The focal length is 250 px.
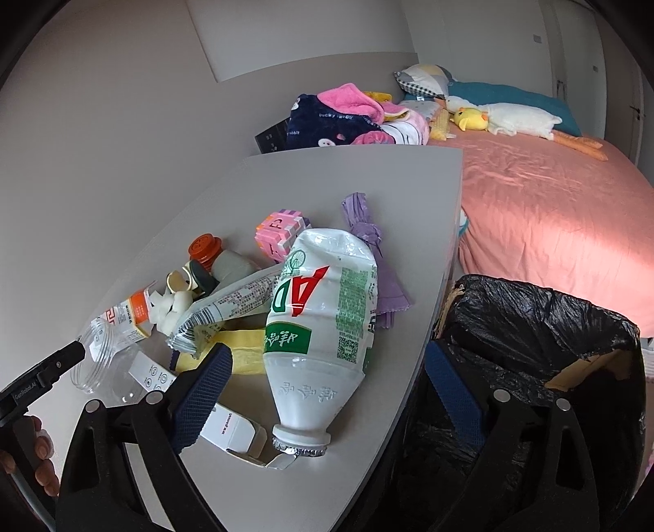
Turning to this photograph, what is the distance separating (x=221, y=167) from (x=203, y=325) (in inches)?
19.26

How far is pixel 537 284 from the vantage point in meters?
0.66

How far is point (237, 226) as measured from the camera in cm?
32.3

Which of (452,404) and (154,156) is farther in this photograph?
(154,156)

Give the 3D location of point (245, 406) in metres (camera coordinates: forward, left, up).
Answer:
(0.155, 0.058, -0.093)

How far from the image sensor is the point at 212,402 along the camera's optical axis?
86 millimetres

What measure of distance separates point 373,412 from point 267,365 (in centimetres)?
7.0

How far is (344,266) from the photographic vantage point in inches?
6.29

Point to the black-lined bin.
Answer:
[539, 339]

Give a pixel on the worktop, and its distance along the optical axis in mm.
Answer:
(327, 184), 333 mm

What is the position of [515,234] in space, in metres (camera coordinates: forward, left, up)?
(0.620, -0.589, 0.129)

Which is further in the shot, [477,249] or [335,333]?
[477,249]

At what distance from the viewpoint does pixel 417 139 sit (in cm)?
76.0

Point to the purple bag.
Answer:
[368,241]

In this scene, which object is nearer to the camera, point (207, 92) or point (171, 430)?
point (171, 430)

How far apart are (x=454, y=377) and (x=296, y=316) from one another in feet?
0.29

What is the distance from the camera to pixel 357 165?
1.154 ft

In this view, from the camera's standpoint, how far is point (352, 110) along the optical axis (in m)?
0.52

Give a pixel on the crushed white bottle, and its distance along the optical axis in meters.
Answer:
(323, 319), 0.136 meters

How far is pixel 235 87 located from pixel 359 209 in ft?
1.70

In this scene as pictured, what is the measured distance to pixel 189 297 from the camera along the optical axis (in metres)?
0.19
